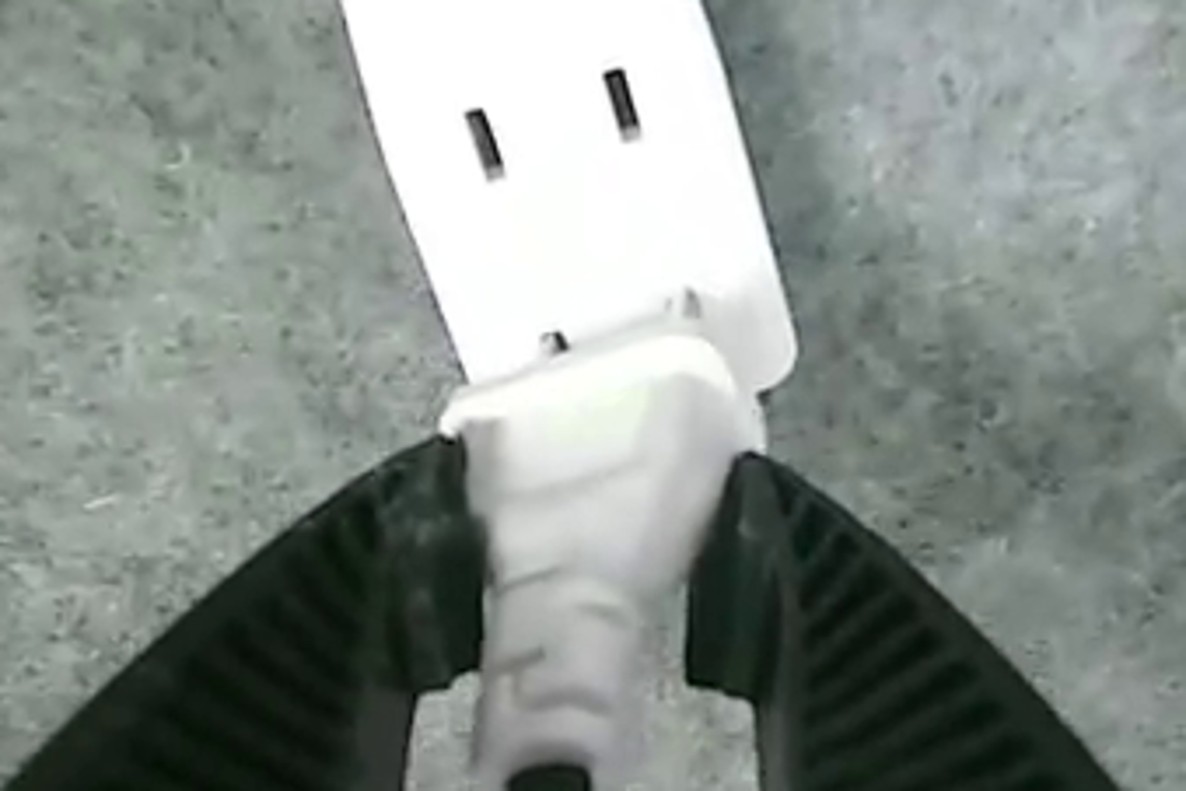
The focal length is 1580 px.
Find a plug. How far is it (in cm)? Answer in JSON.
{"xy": [586, 505], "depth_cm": 12.5}
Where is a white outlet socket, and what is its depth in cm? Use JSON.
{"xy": [551, 131], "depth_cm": 13.7}
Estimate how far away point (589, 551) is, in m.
0.123
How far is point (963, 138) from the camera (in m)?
0.153
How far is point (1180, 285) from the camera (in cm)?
16.0
